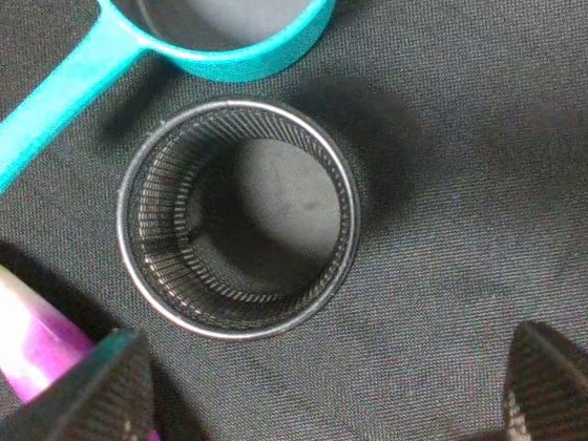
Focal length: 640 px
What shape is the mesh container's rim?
Round
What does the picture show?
A black mesh container sits on dark fabric, with a teal scoop, a white and purple object, and dark gripper fingers at the edges.
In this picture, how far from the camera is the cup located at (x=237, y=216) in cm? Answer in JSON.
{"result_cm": 31.6}
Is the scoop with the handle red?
No, it's teal.
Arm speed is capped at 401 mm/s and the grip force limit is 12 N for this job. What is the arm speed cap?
The arm speed cap is 401 mm/s.
